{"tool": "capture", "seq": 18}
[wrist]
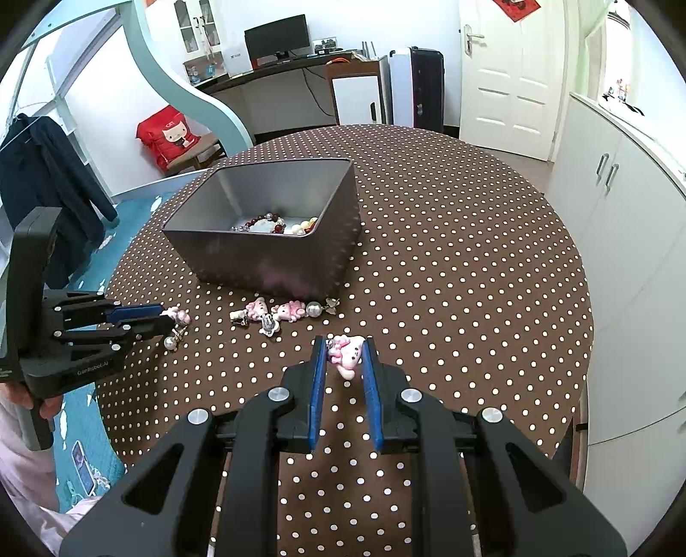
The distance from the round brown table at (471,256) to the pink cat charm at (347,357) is 14.8 cm.
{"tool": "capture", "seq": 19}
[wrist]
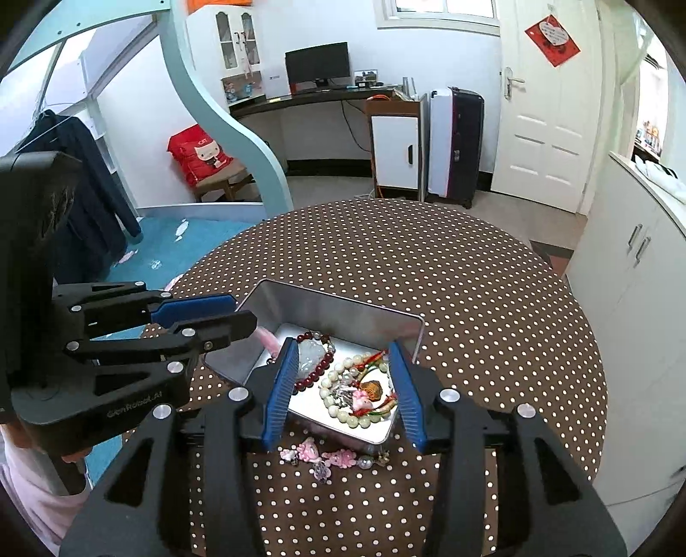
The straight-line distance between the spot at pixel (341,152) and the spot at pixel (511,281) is 217.3 cm.
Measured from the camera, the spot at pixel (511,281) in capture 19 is 27.5 cm away.
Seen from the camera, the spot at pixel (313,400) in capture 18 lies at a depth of 7.7 cm.
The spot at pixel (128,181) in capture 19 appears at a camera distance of 111.6 cm.
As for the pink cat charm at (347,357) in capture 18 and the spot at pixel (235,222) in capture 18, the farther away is the spot at pixel (235,222) in capture 18.
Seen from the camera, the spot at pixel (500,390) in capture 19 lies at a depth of 19.1 cm.
